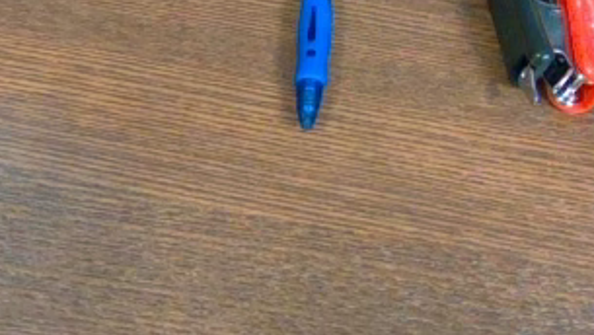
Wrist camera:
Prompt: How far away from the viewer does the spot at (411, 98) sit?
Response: ~23 cm.

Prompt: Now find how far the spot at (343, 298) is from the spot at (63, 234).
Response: ~9 cm.

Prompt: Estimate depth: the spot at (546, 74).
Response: ~23 cm.

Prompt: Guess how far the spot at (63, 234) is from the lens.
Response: ~19 cm.

